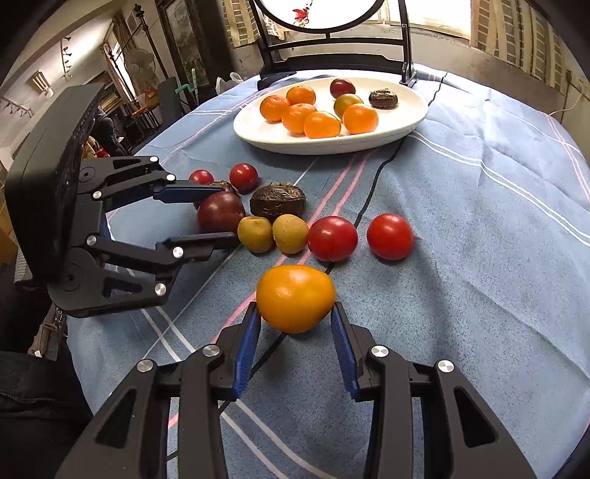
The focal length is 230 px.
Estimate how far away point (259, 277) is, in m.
0.157
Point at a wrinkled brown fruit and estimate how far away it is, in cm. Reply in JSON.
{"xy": [277, 200], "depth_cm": 16.0}
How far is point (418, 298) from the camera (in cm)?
12.3
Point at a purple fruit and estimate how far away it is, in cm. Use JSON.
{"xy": [220, 211], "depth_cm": 16.0}
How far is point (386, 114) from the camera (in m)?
0.244
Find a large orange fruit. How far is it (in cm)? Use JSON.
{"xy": [295, 296], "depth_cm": 10.1}
